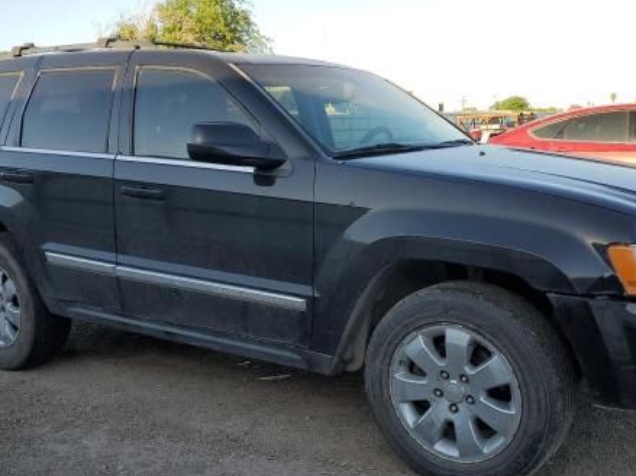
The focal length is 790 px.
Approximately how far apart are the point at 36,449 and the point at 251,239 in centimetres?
137

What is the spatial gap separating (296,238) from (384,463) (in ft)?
3.47

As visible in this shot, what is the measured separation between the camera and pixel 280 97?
3725mm

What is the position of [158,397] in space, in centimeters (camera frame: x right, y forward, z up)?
(-86, 423, -86)

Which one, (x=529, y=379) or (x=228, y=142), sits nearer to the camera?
(x=529, y=379)

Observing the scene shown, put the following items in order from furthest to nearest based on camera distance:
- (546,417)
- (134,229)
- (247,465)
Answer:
(134,229), (247,465), (546,417)

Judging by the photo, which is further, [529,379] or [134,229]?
[134,229]

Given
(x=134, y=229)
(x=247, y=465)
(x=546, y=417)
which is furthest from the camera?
(x=134, y=229)

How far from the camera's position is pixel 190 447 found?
3565mm

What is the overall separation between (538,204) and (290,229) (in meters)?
1.09

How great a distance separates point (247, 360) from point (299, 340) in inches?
54.2

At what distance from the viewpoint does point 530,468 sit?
116 inches

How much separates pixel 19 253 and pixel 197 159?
1583mm

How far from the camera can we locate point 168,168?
385cm

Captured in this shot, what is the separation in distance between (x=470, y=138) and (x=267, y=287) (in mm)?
1716

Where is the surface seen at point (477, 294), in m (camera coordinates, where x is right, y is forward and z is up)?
(0.62, 3.01, -0.22)

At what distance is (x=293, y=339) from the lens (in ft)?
11.5

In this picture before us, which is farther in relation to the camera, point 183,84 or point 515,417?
point 183,84

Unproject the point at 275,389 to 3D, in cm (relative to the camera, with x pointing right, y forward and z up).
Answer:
(-23, 429, -83)

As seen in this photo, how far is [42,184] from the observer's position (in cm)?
435

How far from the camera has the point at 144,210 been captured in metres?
3.93

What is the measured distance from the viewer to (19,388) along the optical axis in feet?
14.5

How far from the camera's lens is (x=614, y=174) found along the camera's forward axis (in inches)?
136
